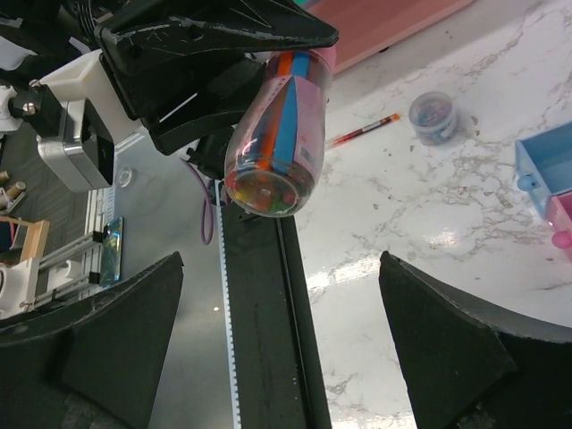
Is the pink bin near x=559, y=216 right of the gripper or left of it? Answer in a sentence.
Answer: To reach the pink bin near x=559, y=216, the hand has to go right.
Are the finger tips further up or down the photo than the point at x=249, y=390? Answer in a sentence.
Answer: In the photo, the finger tips appear further up.
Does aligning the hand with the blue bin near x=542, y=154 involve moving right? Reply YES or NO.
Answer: YES.
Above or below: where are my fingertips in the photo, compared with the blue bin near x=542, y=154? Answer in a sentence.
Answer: In the photo, the fingertips are below the blue bin near x=542, y=154.
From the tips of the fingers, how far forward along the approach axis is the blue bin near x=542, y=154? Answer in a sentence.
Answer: The approach-axis offset between the TCP and the blue bin near x=542, y=154 is 9.6 inches.
